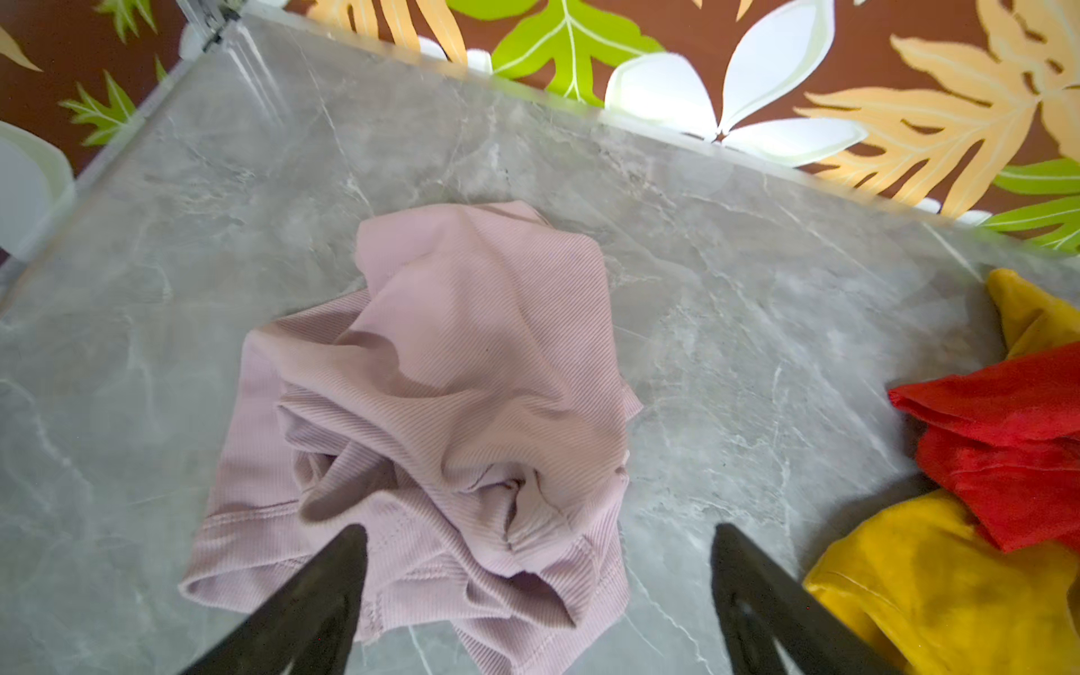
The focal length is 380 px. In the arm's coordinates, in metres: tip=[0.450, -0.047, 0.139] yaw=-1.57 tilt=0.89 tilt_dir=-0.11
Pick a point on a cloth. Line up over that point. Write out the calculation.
Cloth: pixel (436, 404)
Spot straight below the gripper: (512, 538)
Gap right in the image ≈ -0.034 m
Gap up in the image ≈ 0.049 m
Image right, in the arm's axes = (cos(yaw), sin(yaw)) = (cos(-1.57), sin(-1.57)) = (0.001, -1.000)
Image up, in the arm's axes = (-sin(yaw), cos(yaw)) = (1.000, 0.001)
Move = gap right × image right + gap up × image up = -0.034 × (0.001, -1.000) + 0.049 × (1.000, 0.001) = (0.049, 0.034) m
Target = tip + move = (0.450, -0.047) + (0.049, 0.034) = (0.499, -0.013) m
Length of the move = √(0.049² + 0.034²) = 0.060 m
Lined up already (within 0.02 m)? 0.060 ≥ 0.02, so no
